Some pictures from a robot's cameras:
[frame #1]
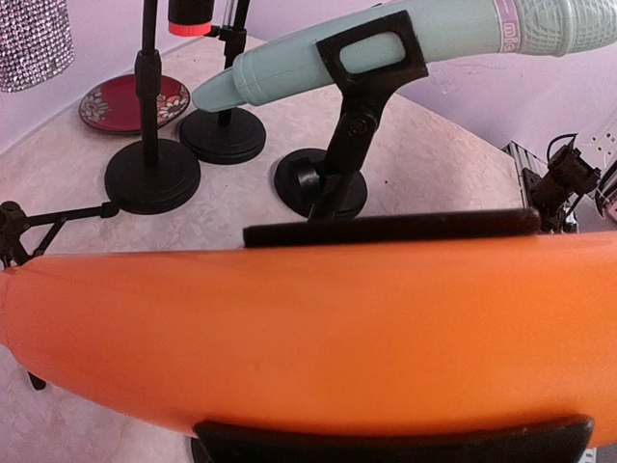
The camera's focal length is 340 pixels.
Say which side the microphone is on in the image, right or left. left
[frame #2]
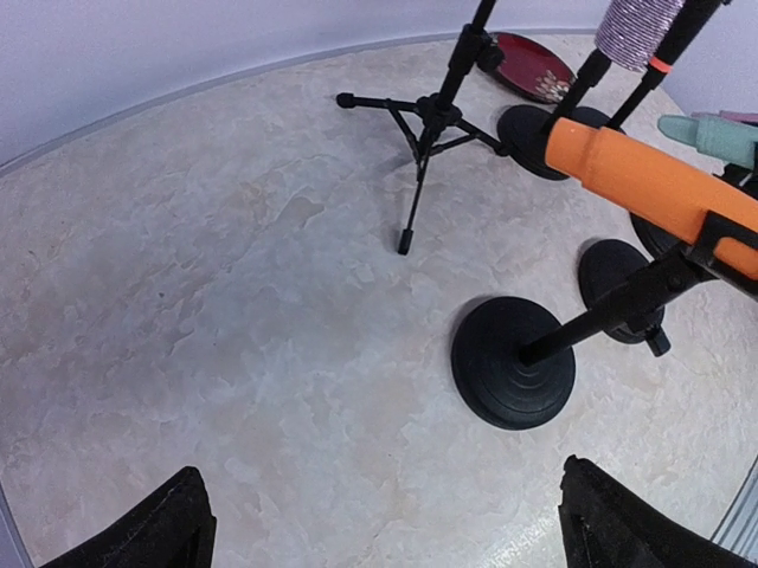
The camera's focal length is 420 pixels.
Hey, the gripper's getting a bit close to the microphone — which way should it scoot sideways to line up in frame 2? right
